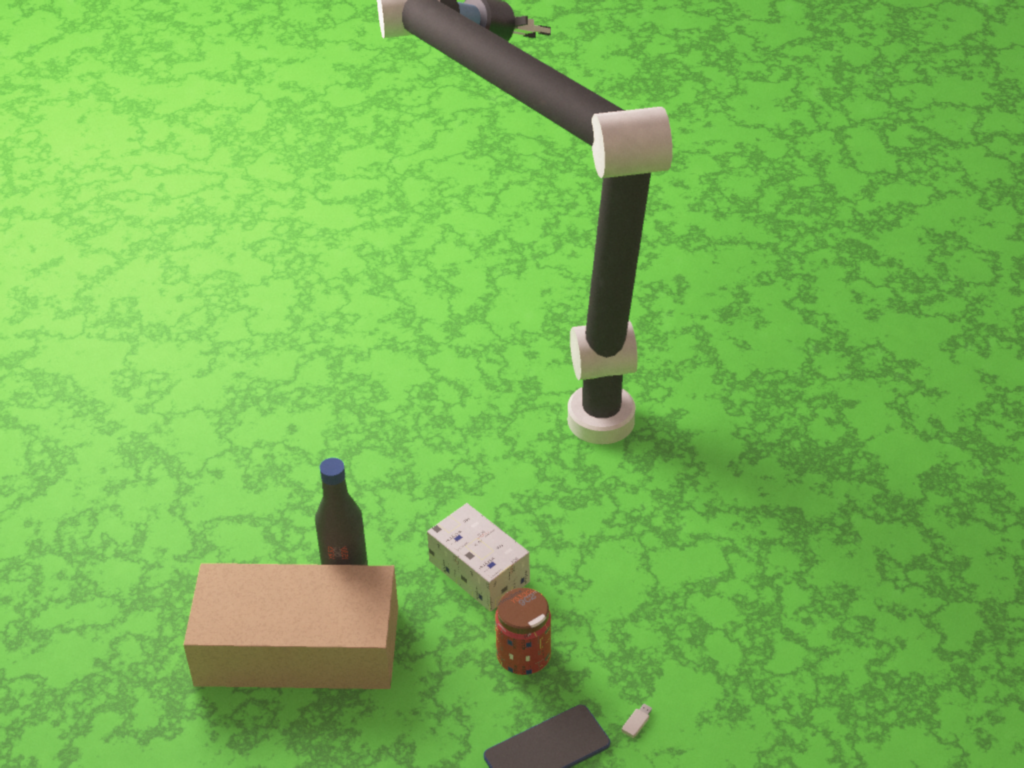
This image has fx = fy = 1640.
In terms of distance to the camera, between the bottle at (339, 519) and pixel (179, 9) the larger belongs to pixel (179, 9).
The distance between the lens and the box at (478, 556) is 2.10 m.
A string stretched from the box at (478, 556) to the bottle at (339, 519) would measure 0.20 m.
Measured from the camera, pixel (375, 660) is 1.99 m away.
The USB stick at (637, 721) appears at a camera distance of 1.98 m.
The distance from the camera to pixel (582, 361) is 2.22 m.
Looking through the camera, pixel (480, 593) is about 2.11 m away.
